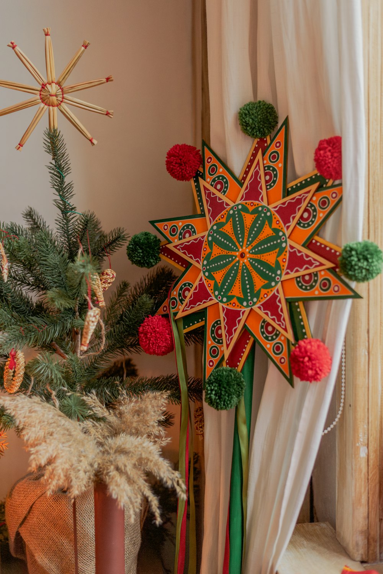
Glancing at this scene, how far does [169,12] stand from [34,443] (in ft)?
3.98

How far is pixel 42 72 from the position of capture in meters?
1.19

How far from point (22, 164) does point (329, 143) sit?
2.88ft

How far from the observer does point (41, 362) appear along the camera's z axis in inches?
32.9

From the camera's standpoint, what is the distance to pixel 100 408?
812mm

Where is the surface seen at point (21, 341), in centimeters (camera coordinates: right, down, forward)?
(-34, 11, 86)

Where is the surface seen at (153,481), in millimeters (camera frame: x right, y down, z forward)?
(-111, 575, 1260)

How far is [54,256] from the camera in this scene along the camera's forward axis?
88 cm

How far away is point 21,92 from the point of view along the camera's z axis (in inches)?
47.2

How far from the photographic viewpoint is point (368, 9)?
2.43 ft

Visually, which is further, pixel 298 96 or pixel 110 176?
pixel 110 176

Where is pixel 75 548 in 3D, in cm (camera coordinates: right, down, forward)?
(-24, 54, 87)

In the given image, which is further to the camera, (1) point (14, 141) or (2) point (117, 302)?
(1) point (14, 141)

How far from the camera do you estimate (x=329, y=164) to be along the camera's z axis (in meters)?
0.71

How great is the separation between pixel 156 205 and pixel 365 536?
0.95 meters

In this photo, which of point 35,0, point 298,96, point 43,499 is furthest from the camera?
point 35,0

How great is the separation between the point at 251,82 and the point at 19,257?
24.3 inches

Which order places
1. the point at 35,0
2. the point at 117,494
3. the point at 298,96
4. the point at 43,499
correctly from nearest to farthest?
1. the point at 117,494
2. the point at 298,96
3. the point at 43,499
4. the point at 35,0

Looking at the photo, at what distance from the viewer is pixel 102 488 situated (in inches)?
29.5

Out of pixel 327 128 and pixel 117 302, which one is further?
pixel 117 302

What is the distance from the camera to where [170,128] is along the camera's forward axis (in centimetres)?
127

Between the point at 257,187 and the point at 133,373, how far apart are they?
0.68 m

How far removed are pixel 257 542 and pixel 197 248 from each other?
607mm
